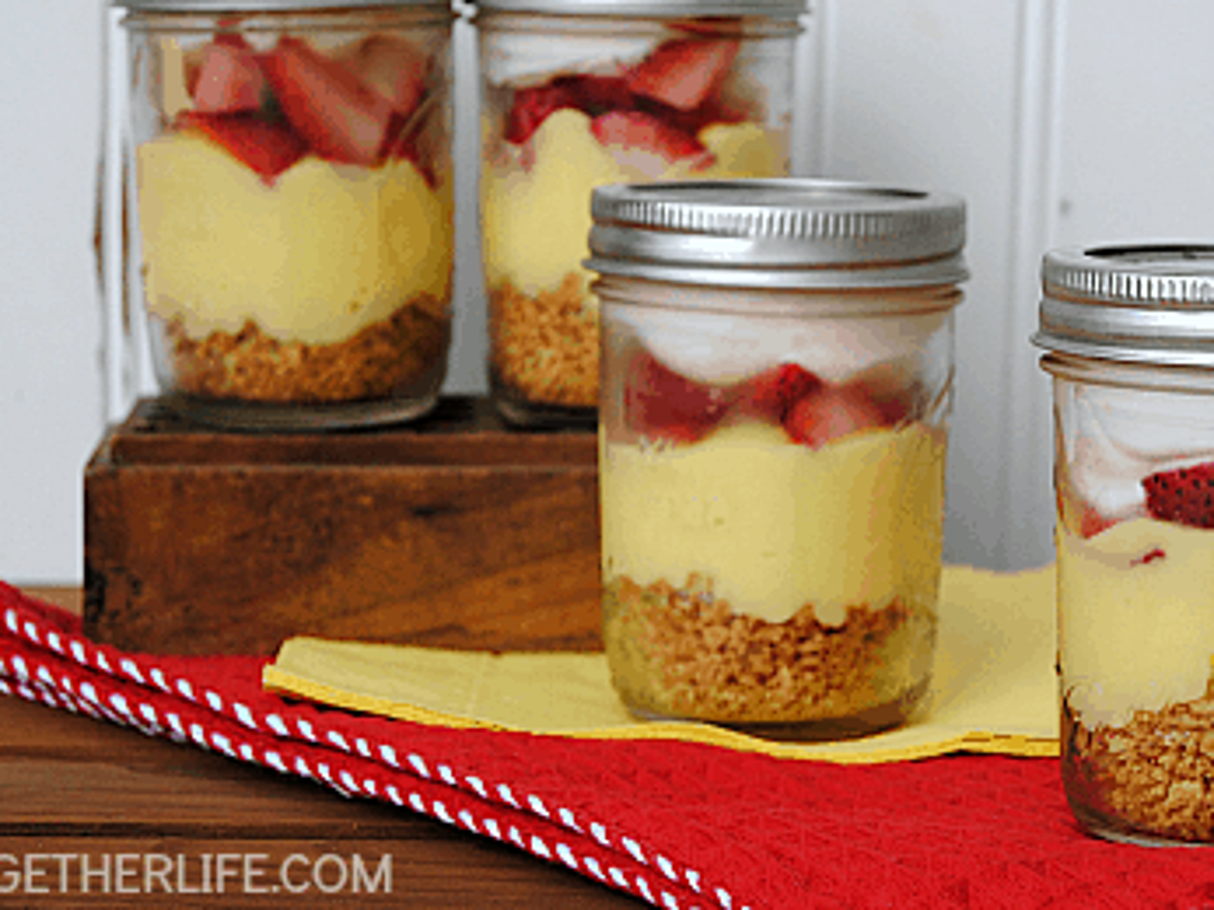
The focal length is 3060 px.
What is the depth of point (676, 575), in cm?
57.4
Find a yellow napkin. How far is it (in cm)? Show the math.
Pixel: (586, 701)
Edge pixels: (271, 687), (1047, 680)
Size in pixels = sqrt((1047 - 271)**2 + (687 - 680)**2) = 776 px
True size ~ 15.5 cm
Depth = focal length * true size / size in pixels = 3060 * 15.5 / 776 = 61.1 cm
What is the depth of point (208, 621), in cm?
63.0
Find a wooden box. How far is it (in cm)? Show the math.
Pixel: (341, 537)
Edge pixels: (85, 537), (600, 533)
Size in pixels = sqrt((600 - 85)**2 + (537 - 533)**2) = 515 px
True size ~ 10.6 cm
Depth = focal length * true size / size in pixels = 3060 * 10.6 / 515 = 63.0 cm
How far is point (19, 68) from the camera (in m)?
0.753
